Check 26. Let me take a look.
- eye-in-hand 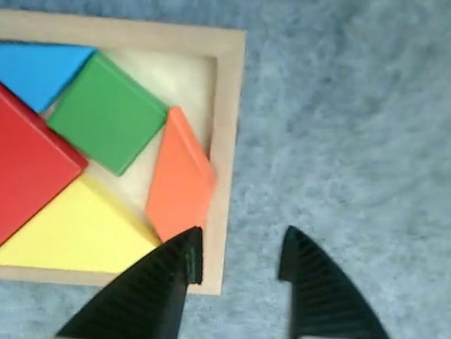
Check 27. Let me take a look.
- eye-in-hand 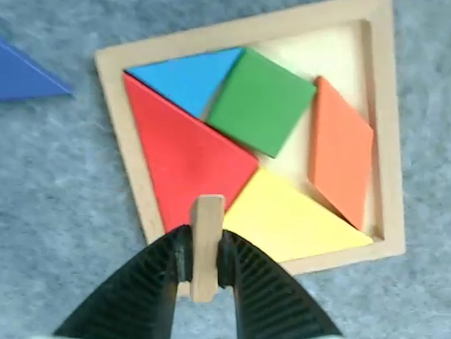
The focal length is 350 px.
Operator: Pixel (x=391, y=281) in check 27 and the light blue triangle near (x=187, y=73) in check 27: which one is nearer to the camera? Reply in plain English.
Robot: the light blue triangle near (x=187, y=73) in check 27
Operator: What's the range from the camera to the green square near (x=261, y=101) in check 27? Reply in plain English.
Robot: Roughly 0.148 meters.
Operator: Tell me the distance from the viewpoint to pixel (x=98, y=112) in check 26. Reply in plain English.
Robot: Roughly 0.135 meters from the viewpoint.
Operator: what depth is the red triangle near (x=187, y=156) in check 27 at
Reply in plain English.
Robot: Roughly 0.154 meters.
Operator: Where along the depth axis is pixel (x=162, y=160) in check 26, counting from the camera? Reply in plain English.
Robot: Estimated at 0.144 meters.
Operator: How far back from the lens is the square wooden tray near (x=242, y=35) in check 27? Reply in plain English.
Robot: Around 0.143 meters.
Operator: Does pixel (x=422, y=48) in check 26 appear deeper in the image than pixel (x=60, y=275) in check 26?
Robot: No.
